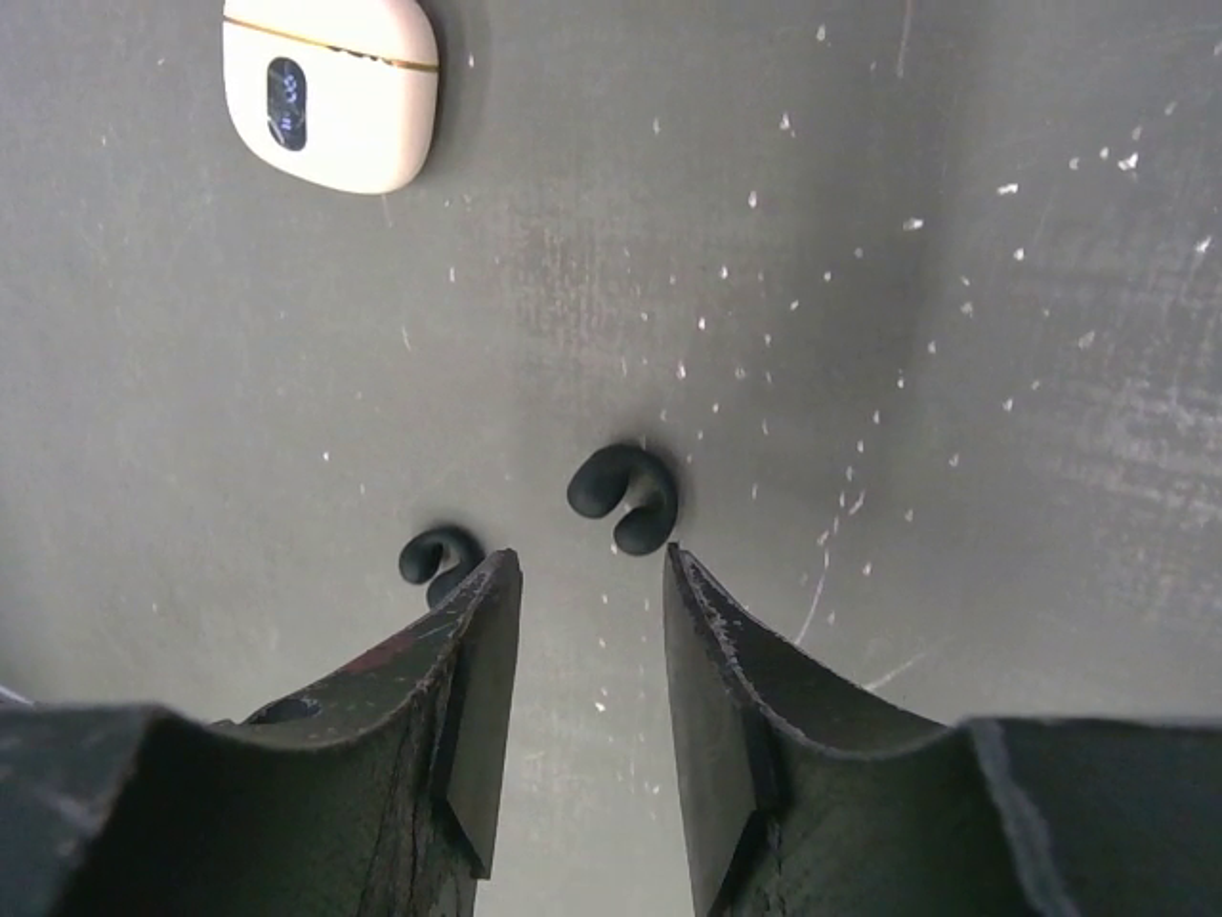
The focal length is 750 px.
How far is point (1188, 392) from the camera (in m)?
0.13
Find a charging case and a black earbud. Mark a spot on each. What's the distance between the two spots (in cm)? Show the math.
Charging case: at (329, 77), depth ≈ 15.6 cm
Black earbud: at (617, 472), depth ≈ 17.6 cm
Offset in the image plane ≈ 10.3 cm
Depth offset = 17.6 - 15.6 = 2.0 cm
Straight-line distance = sqrt(offset in the image plane^2 + depth offset^2) = sqrt(10.3^2 + 2.0^2) = 10.5 cm
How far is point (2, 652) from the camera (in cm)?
39.6
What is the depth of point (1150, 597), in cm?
14.0
